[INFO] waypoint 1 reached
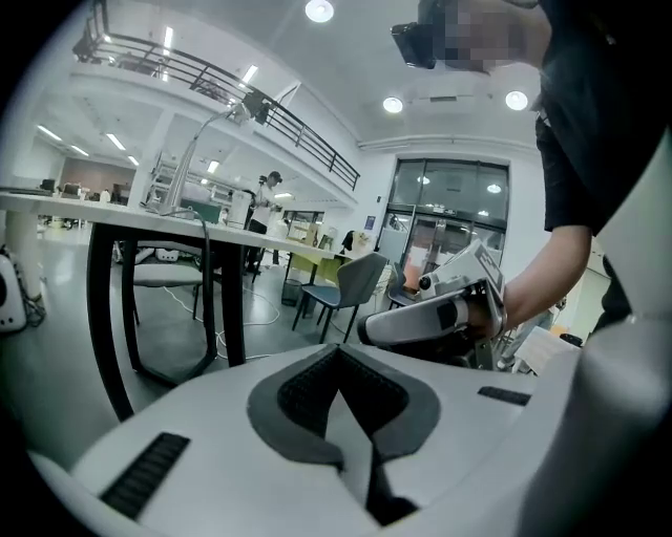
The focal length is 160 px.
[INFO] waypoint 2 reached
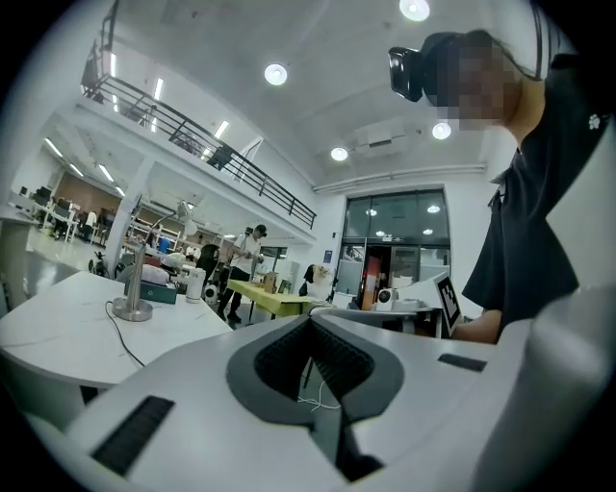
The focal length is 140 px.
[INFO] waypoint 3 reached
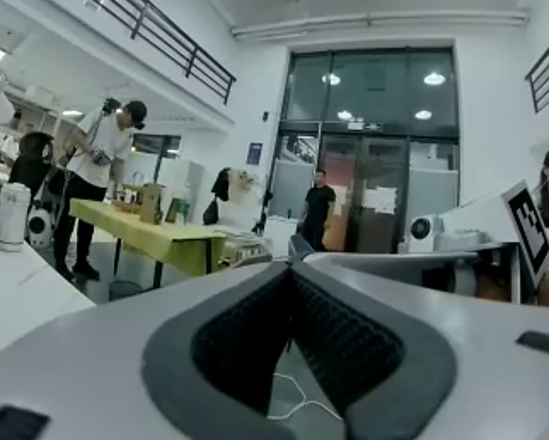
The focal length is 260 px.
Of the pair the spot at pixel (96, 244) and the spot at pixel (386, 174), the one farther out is the spot at pixel (386, 174).
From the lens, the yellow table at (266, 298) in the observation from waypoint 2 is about 1.48 m away.
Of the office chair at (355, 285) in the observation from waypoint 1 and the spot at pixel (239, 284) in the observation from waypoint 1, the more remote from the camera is the office chair at (355, 285) in the observation from waypoint 1.
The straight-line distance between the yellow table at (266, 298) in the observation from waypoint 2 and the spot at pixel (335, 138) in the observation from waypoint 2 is 4.88 m.
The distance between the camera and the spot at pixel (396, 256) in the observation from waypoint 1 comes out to 4.39 m.
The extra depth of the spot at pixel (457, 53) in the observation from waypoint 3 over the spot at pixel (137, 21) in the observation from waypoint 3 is 0.57 m.
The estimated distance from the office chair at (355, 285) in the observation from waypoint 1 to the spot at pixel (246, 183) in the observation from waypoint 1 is 2.98 m.
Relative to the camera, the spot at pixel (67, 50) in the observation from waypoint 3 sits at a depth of 2.19 m.
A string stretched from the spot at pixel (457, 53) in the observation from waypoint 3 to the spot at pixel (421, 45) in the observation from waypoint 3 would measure 0.75 m.
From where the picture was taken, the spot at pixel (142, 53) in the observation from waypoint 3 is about 2.76 m away.
